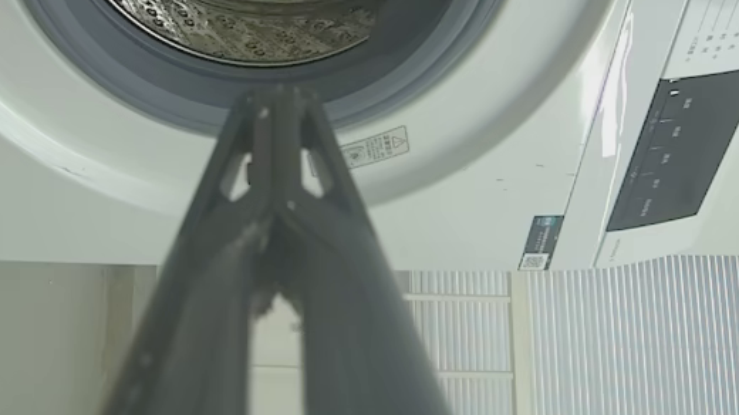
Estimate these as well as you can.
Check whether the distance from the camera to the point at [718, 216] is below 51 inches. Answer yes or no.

yes

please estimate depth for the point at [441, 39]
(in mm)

approximately 489 millimetres

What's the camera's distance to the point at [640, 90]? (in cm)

approximately 53.1 centimetres

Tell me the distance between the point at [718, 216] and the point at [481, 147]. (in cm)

approximately 25.7 centimetres

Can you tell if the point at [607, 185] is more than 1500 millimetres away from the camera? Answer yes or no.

no

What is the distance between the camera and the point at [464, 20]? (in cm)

approximately 48.0 centimetres

